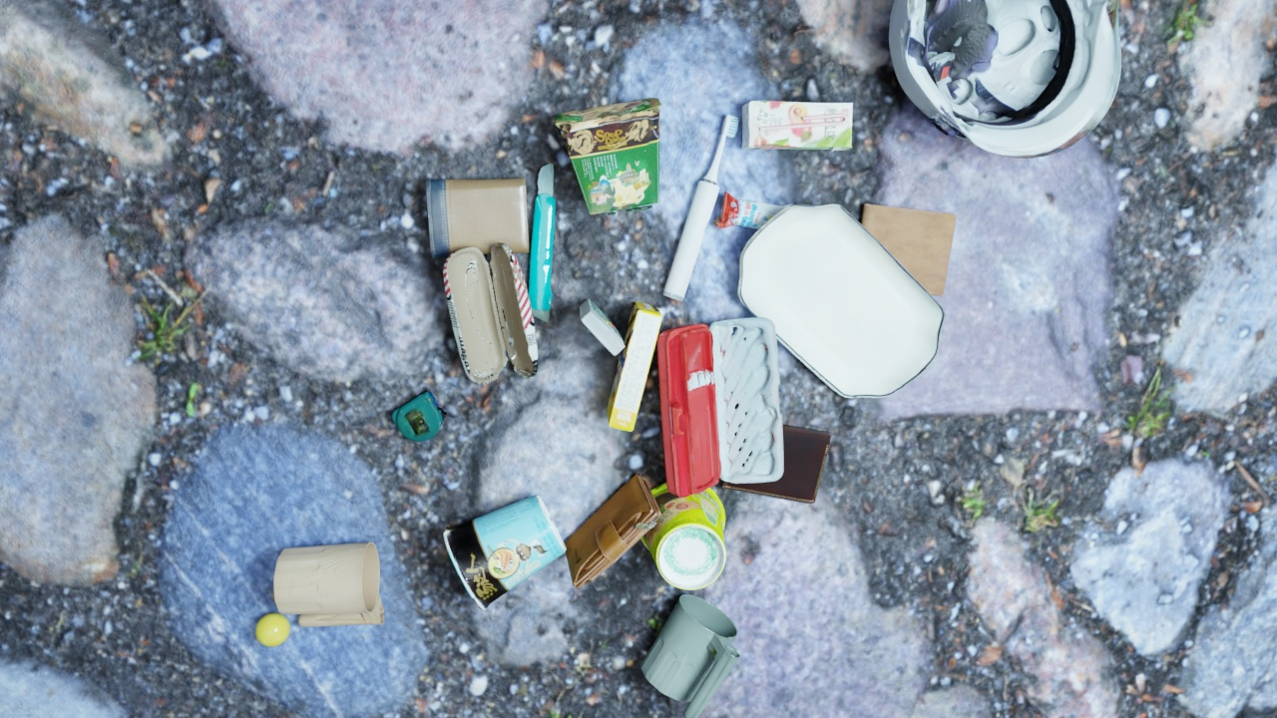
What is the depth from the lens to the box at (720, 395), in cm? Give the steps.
Opposite edges: (716, 321), (716, 485)
Actual size across the view ≈ 19.3 cm
Size in the image = 485 - 321 = 164 px
Focal length ≈ 920 px
Depth = focal length · actual size / size in the image = 920 · 19.3 / 164 = 108.3 cm
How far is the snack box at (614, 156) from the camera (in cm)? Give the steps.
Opposite edges: (607, 105), (607, 213)
Actual size across the view ≈ 12.0 cm
Size in the image = 213 - 105 = 108 px
Depth = focal length · actual size / size in the image = 920 · 12.0 / 108 = 102.2 cm
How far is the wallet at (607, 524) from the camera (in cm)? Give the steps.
Opposite edges: (570, 575), (652, 494)
Actual size across the view ≈ 13.7 cm
Size in the image = √((652 - 570)² + (575 - 494)²) = 115 px
Depth = focal length · actual size / size in the image = 920 · 13.7 / 115 = 109.6 cm
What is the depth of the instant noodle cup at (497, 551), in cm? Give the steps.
Opposite edges: (456, 573), (553, 523)
Actual size across the view ≈ 13.1 cm
Size in the image = √((553 - 456)² + (573 - 523)²) = 109 px
Depth = focal length · actual size / size in the image = 920 · 13.1 / 109 = 110.6 cm
